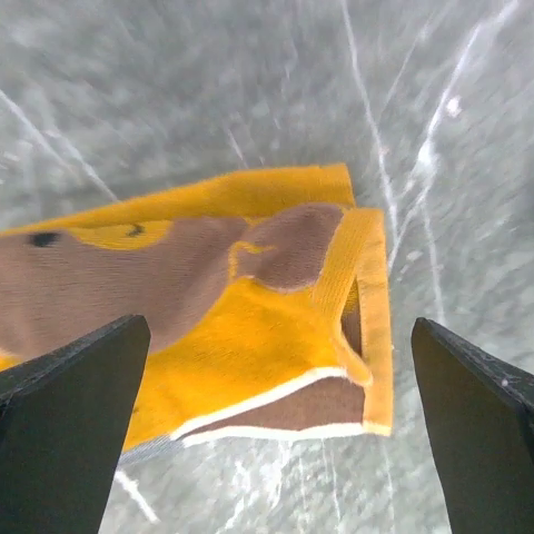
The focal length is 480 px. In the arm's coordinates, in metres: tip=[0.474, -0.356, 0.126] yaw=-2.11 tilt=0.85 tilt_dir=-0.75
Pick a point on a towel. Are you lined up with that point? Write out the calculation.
Towel: at (238, 256)
Where the gripper would land, going straight down: (245, 296)
Gap right in the image ~ -0.005 m
Gap up in the image ~ 0.019 m
Image right, in the arm's axes = (cos(yaw), sin(yaw)) = (cos(-2.11), sin(-2.11)) = (-0.513, -0.858)
Image up, in the arm's axes = (-sin(yaw), cos(yaw)) = (0.858, -0.513)
Move = gap right * image right + gap up * image up = -0.005 * (-0.513, -0.858) + 0.019 * (0.858, -0.513) = (0.019, -0.005) m
Target = tip + move = (0.474, -0.356) + (0.019, -0.005) = (0.493, -0.361) m
Length of the move = sqrt(0.019**2 + (-0.005)**2) = 0.01965 m
Lined up (within 0.02 m)? 0.01965 < 0.02, so yes
